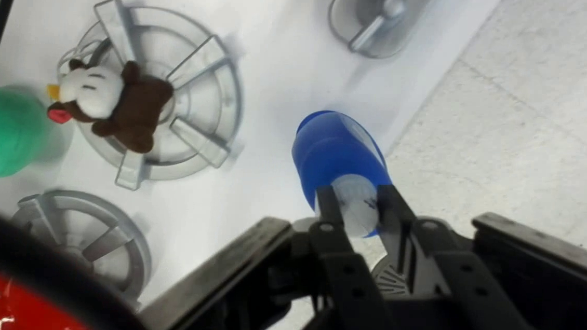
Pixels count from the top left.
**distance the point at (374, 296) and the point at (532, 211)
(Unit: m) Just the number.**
0.849

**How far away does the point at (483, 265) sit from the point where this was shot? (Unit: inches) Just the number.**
3.9

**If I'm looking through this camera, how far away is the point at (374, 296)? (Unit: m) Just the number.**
0.087

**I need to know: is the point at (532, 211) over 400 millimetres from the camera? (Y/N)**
Y.

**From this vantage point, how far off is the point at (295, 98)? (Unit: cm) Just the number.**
29.6

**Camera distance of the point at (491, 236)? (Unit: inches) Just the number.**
4.6

